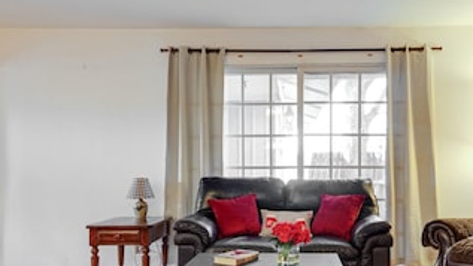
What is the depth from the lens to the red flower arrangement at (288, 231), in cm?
277.3
